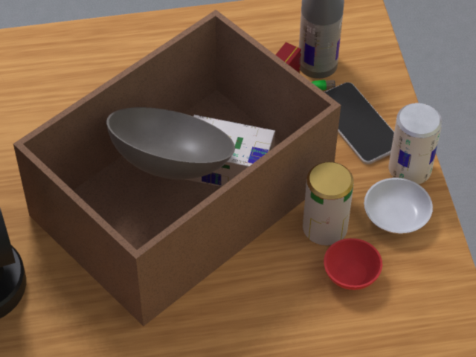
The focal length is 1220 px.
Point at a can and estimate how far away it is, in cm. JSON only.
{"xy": [415, 142], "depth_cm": 176.3}
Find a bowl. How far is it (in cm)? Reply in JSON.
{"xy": [398, 205], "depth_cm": 182.1}
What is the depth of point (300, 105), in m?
1.79
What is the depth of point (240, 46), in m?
1.82
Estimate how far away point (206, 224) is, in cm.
164.7
